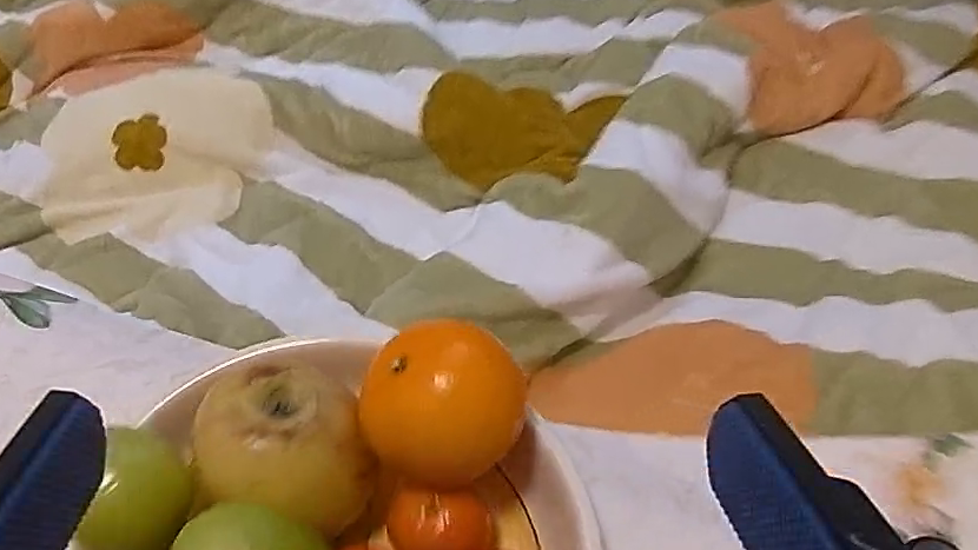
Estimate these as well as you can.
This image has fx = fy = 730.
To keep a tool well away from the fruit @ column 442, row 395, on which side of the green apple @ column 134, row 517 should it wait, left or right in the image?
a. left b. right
a
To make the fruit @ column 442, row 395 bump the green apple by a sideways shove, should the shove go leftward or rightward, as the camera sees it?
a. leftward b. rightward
a
